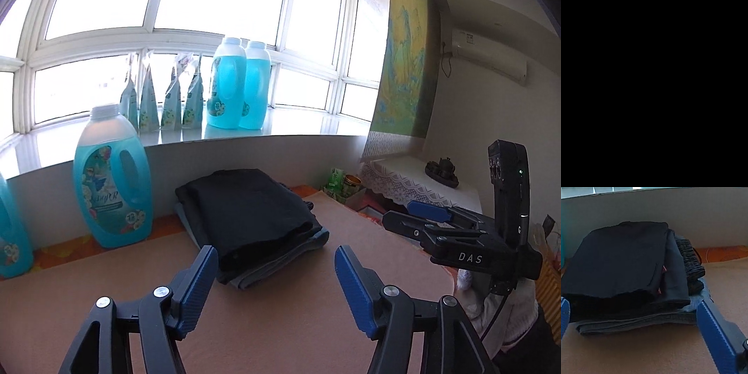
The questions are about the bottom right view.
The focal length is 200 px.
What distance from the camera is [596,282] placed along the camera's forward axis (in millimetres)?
337

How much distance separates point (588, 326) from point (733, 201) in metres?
0.505

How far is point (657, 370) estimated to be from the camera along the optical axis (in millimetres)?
330

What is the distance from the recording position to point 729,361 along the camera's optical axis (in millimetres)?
86

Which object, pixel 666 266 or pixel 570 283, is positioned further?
pixel 666 266

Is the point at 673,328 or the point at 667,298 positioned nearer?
the point at 667,298

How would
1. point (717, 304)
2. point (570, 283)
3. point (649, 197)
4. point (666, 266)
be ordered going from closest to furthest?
point (570, 283) < point (666, 266) < point (717, 304) < point (649, 197)

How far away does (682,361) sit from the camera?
13.53 inches

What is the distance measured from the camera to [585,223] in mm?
530

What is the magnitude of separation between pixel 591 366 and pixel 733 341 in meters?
0.307

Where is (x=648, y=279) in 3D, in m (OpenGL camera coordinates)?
(-0.009, 0.002, -0.333)

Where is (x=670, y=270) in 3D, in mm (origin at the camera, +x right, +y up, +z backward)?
(31, 19, -381)

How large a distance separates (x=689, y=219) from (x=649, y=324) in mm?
338

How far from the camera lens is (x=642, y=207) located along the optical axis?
52.4 centimetres

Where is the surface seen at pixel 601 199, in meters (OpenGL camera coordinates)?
(-0.139, 0.213, -0.494)

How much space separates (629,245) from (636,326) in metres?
0.170

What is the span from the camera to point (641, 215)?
53.9 centimetres

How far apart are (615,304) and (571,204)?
1.091ft

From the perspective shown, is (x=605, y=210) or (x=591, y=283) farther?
(x=605, y=210)

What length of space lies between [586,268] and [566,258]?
0.269m

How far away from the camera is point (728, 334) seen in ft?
0.313

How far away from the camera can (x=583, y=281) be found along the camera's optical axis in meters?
0.338

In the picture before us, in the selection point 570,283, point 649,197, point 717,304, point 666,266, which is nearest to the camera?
point 570,283
